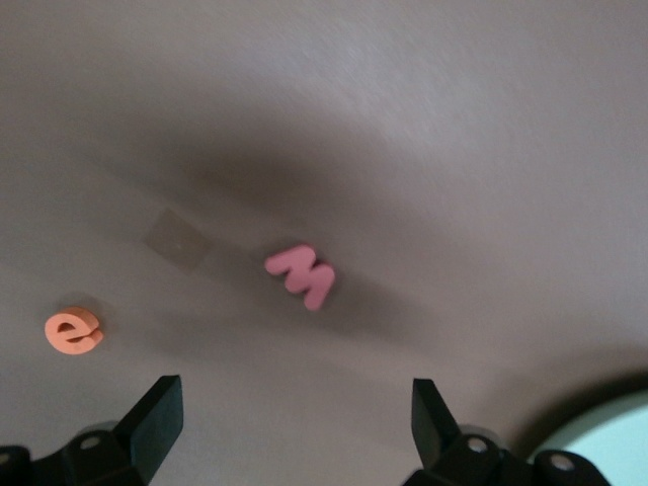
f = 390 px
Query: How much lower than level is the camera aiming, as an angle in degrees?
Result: about 73°
